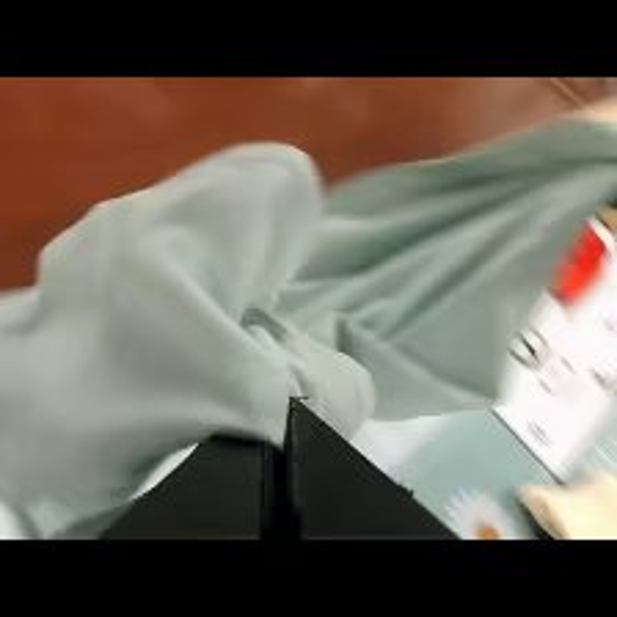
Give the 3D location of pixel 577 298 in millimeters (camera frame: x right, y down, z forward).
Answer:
(536, -38, 1224)

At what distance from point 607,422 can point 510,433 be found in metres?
0.211

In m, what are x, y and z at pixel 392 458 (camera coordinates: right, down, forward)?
(0.130, 0.173, 0.821)

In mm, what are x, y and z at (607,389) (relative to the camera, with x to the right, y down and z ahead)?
(525, 116, 1087)

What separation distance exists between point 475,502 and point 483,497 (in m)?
0.017

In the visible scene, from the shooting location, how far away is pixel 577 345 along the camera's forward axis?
3.716 feet

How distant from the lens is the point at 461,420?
0.907 metres

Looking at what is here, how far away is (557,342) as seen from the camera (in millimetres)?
1113

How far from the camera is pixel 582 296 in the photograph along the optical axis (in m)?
1.236

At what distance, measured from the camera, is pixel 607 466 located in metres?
0.969

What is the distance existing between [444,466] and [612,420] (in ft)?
1.214

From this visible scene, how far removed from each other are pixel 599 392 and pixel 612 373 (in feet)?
0.237

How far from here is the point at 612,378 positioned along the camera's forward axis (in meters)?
1.114

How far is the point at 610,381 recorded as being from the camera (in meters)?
1.106

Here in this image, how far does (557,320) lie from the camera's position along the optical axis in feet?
3.787

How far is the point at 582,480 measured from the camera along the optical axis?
0.932m
